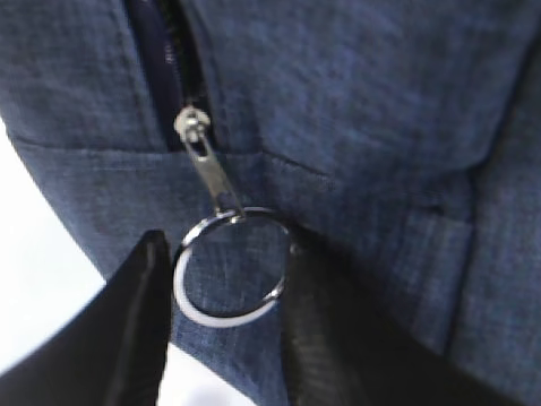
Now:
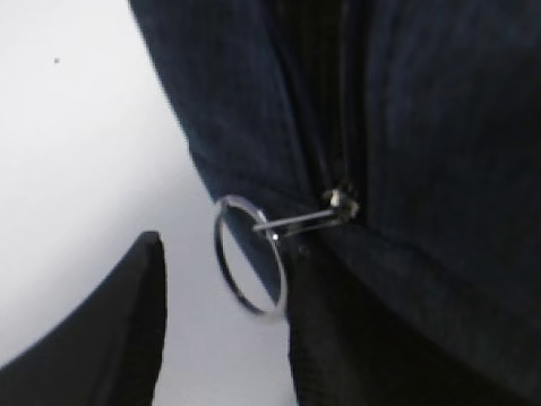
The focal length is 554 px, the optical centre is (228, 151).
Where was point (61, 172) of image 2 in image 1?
out of view
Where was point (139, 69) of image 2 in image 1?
hidden
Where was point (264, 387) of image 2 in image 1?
hidden
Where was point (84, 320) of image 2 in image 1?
on the gripper
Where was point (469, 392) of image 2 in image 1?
on the gripper
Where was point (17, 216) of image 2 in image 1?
out of view
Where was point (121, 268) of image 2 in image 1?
on the gripper
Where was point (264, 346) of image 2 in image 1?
hidden
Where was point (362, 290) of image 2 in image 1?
on the gripper
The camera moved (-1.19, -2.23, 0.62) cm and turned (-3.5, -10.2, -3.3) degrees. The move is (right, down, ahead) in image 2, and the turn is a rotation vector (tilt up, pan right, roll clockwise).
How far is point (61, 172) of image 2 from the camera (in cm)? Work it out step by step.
Same point in image 1: out of view, so can't triangulate
Depth by eye ≈ 29.9 cm
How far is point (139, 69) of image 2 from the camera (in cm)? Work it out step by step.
Same point in image 1: hidden, so can't triangulate
Depth by eye ≈ 34.8 cm
